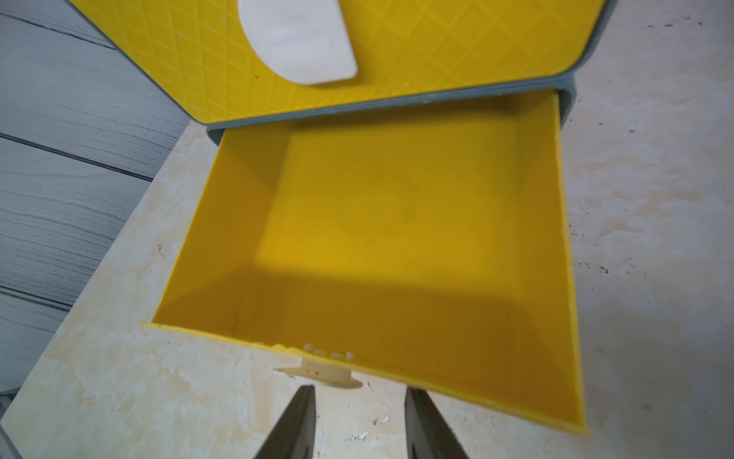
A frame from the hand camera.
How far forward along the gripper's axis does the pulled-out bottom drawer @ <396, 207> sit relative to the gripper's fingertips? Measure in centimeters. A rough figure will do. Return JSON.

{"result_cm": 8}

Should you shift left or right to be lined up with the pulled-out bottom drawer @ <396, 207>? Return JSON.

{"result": "right"}

